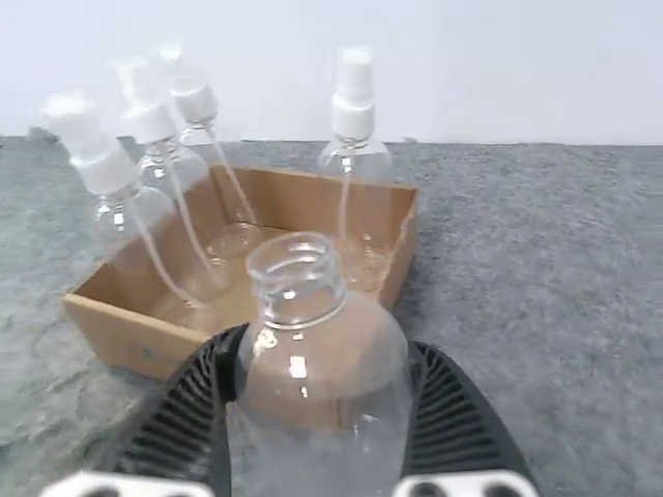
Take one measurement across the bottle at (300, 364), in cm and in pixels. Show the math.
Actual span ≈ 4.2 cm
Edge pixels: (236, 364), (407, 364)
Span in the image = 407 - 236 = 171 px
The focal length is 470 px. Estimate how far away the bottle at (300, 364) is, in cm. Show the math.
Depth = focal length * actual span / span in the image = 470 * 4.2 / 171 = 11.5 cm
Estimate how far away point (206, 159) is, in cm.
30.4
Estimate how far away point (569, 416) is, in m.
0.229
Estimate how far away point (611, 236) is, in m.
0.319
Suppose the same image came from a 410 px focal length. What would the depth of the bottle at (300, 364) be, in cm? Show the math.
Depth = focal length * actual span / span in the image = 410 * 4.2 / 171 = 10.1 cm
